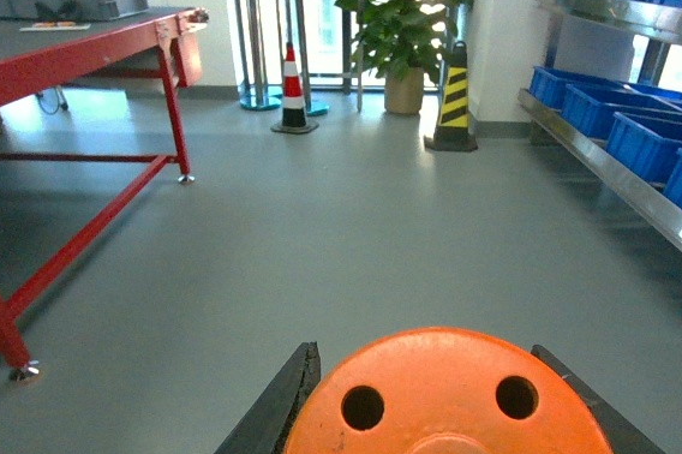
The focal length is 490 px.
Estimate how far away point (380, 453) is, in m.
0.064
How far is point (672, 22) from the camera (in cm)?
175.2
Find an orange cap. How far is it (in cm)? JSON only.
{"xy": [443, 430], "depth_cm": 6.4}
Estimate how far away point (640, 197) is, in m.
1.915
